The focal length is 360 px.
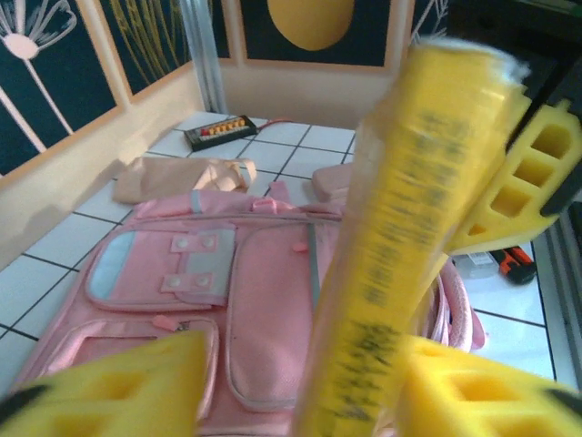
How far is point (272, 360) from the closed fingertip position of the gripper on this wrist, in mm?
251

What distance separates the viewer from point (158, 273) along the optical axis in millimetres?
424

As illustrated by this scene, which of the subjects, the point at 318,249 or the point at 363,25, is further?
the point at 363,25

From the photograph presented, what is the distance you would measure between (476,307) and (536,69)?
36.1 cm

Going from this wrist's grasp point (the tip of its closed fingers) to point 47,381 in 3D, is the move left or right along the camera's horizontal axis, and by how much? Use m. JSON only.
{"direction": "left", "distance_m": 0.047}

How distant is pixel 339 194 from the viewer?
0.561m

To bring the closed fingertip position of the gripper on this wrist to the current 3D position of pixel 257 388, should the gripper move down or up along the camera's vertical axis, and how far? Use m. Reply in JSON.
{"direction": "down", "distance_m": 0.112}

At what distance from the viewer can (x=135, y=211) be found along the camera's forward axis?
52.7 cm

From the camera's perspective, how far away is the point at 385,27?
682mm

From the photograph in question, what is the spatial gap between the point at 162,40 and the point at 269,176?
1.212 feet

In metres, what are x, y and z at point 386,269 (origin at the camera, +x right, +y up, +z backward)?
(0.017, -0.008, -0.062)

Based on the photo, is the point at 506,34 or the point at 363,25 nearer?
the point at 506,34

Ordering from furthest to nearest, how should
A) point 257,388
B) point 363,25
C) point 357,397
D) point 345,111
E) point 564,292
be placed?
point 345,111, point 363,25, point 564,292, point 257,388, point 357,397

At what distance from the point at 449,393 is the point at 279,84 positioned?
2.751 ft

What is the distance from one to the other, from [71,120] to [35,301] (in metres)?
0.286

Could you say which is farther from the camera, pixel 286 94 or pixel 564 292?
pixel 286 94

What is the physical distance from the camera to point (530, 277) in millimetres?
440

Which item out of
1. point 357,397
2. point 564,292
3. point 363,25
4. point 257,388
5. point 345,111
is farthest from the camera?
point 345,111

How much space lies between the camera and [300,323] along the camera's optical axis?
1.142ft

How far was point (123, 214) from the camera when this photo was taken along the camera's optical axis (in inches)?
23.24

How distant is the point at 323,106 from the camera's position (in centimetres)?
82.0

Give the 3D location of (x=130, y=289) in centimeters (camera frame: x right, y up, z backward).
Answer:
(-18.0, -7.8, -40.7)

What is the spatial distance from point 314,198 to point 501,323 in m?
0.316

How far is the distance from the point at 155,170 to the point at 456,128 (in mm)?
643

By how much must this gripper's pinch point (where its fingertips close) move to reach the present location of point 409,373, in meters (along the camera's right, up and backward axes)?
(0.024, 0.002, 0.019)

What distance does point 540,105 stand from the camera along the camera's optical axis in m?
0.129

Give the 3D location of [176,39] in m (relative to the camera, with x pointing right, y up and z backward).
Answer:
(-0.241, 0.387, -0.764)
